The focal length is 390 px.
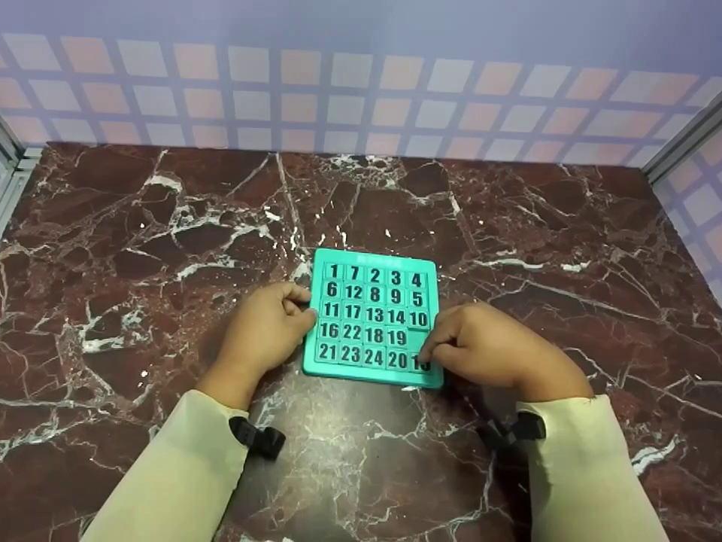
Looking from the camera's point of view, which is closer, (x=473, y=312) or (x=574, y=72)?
(x=473, y=312)

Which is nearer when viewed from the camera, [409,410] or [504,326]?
[504,326]

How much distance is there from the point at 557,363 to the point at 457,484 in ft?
0.60

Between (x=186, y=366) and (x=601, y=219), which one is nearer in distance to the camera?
(x=186, y=366)

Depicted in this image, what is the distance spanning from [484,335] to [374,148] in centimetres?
43.6

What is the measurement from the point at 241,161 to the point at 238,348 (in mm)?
386

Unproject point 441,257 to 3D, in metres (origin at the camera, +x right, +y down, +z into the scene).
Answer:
(0.126, -0.021, 0.645)

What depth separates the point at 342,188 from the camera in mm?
690

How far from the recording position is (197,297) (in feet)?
1.76

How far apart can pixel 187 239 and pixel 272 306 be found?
0.722 ft

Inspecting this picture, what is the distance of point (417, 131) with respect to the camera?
2.387 feet

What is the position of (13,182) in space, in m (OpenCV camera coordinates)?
(-0.586, -0.151, 0.609)

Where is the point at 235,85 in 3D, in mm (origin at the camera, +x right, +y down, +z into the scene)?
(-199, -293, 612)

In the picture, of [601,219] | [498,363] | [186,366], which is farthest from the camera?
[601,219]

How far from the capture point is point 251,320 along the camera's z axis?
1.468 feet

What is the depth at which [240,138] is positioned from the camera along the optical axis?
0.69 metres

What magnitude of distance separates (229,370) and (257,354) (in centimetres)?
3.5

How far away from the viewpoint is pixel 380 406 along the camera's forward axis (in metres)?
0.50

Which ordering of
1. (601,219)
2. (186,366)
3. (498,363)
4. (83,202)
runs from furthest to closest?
(601,219) > (83,202) > (186,366) > (498,363)

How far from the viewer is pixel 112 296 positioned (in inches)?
20.24

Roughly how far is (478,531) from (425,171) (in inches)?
21.79

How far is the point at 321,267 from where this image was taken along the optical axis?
58.5cm

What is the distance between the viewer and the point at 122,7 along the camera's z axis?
1.619 ft
